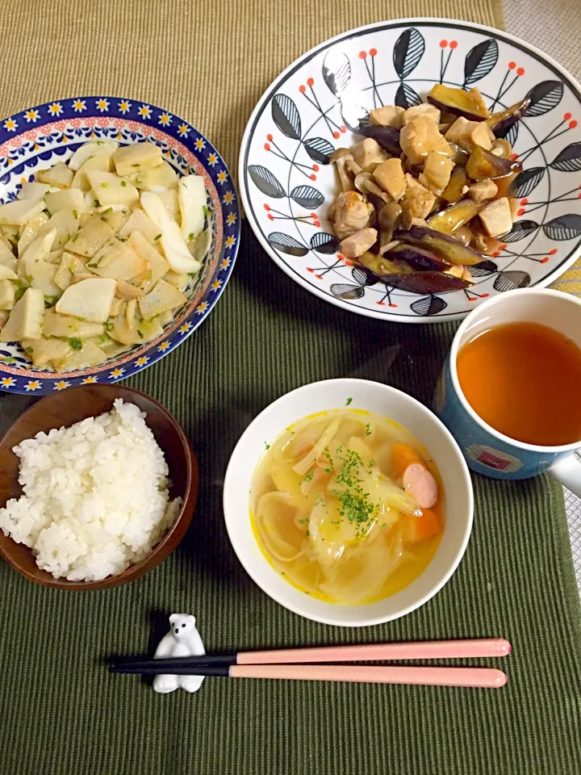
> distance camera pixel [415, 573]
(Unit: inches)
17.4 inches
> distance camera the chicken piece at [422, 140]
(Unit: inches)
20.7 inches
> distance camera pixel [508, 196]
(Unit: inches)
21.5 inches
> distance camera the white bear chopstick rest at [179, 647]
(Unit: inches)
18.1 inches
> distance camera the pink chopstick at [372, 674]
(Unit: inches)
17.7 inches
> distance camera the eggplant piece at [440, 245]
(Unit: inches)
20.2 inches
